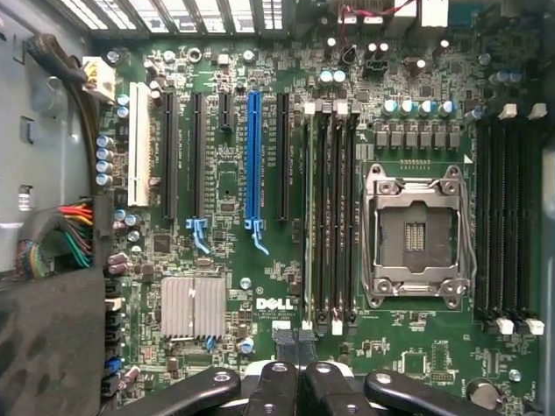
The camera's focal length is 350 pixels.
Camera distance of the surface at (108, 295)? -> 251 millimetres
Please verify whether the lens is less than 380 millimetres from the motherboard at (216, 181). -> Yes
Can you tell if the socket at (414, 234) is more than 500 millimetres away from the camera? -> No
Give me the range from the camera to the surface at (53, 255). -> 218 millimetres
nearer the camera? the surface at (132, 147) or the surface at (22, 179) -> The surface at (22, 179)
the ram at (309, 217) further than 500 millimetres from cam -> No
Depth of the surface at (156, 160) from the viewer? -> 257 millimetres
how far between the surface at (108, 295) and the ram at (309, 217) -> 157 millimetres
